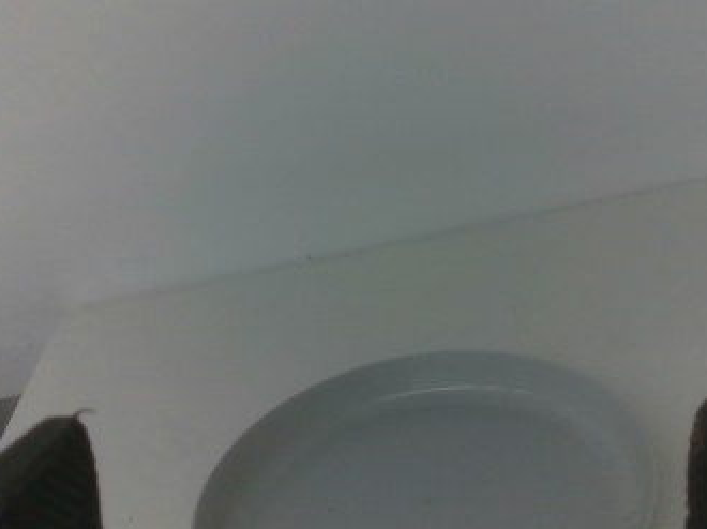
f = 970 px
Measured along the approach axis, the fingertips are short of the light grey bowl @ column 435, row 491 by 24.6 cm.
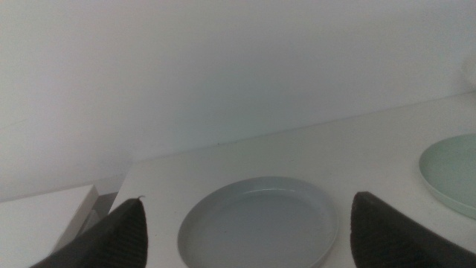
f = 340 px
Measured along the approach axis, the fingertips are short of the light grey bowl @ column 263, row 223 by 24.8 cm.
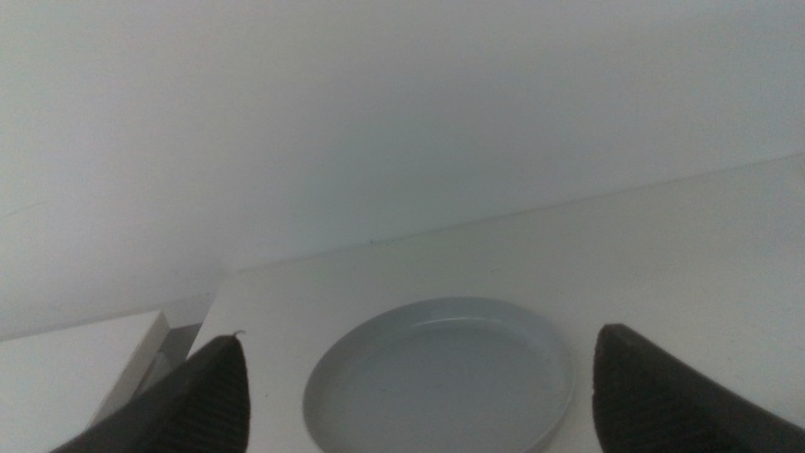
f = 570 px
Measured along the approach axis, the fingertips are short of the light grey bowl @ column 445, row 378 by 24.8 cm.
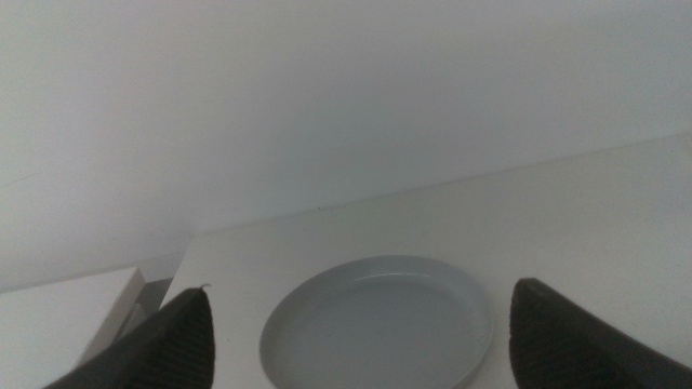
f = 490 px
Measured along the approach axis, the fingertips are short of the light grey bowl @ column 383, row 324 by 24.7 cm.
